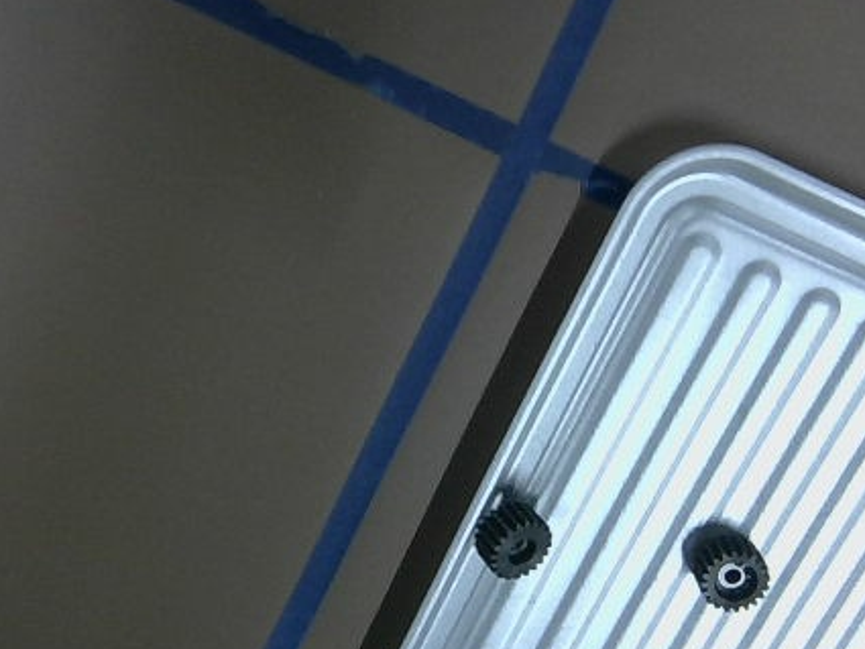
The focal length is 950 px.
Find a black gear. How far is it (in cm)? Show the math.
Pixel: (511, 538)
Opposite edges: (488, 569), (534, 508)
Span in pixels = sqrt((534 - 488)^2 + (569 - 508)^2) = 76 px
Physical span: about 2.2 cm
Depth = focal length * physical span / span in pixels = 950 * 2.2 / 76 = 27.5 cm
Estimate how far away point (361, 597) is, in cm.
30.7
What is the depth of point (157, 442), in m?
0.294
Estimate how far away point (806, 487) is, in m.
0.296
